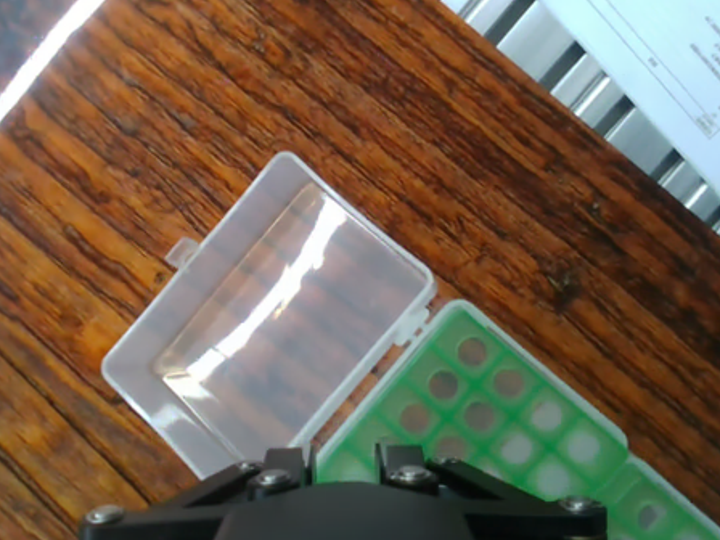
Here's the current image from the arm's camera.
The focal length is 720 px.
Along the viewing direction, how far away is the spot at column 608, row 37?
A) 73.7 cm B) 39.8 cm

B

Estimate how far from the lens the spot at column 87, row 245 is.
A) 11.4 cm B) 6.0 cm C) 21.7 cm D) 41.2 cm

D

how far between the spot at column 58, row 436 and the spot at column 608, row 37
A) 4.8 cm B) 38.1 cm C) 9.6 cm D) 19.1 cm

B

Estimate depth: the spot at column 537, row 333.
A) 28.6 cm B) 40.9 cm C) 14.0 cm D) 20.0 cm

B

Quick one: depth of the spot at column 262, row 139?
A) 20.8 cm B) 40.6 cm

B

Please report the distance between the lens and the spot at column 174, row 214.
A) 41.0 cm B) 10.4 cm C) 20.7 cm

A

